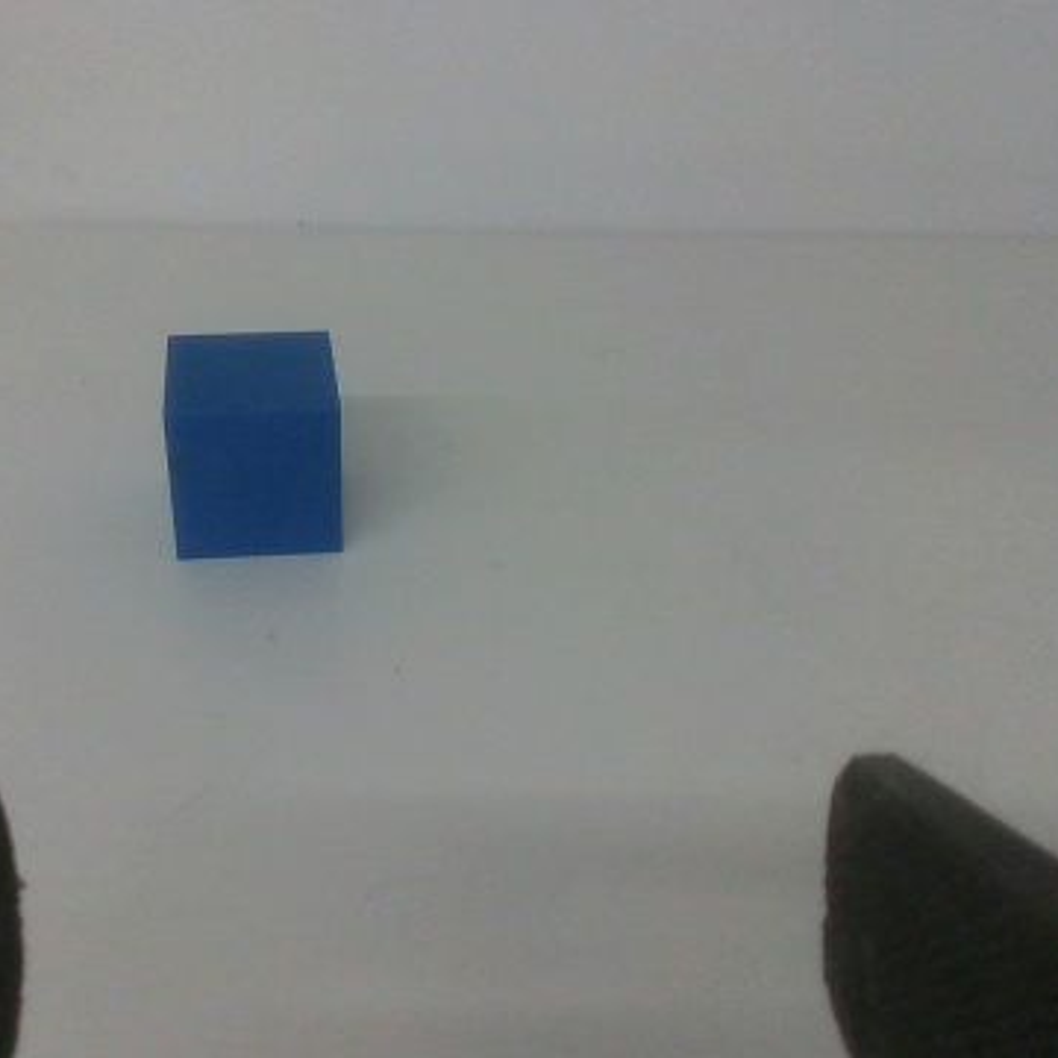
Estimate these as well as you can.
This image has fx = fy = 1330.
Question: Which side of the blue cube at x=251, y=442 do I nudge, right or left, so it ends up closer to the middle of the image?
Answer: left

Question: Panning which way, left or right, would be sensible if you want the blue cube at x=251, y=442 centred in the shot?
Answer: left

